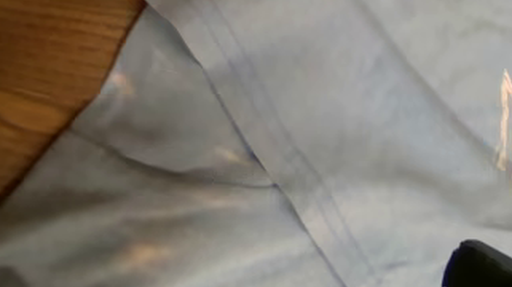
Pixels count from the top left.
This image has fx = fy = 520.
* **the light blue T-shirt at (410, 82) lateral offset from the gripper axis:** Right by 87 millimeters.
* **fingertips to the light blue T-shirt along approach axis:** 123 millimeters.
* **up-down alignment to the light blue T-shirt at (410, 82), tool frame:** Down by 25 millimeters.
